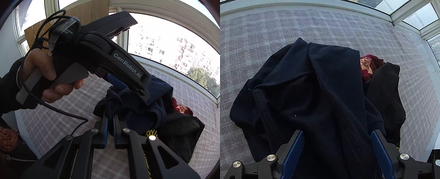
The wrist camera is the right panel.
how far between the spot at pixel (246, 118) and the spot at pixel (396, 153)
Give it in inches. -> Roughly 7.2 inches
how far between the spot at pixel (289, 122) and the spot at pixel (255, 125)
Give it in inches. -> Roughly 2.6 inches
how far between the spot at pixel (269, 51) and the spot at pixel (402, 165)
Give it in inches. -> Roughly 10.6 inches
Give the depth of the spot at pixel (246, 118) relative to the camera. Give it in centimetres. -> Roughly 15.0 centimetres
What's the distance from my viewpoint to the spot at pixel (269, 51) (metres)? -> Roughly 0.229 metres
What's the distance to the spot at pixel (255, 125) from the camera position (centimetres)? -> Roughly 14.7 centimetres
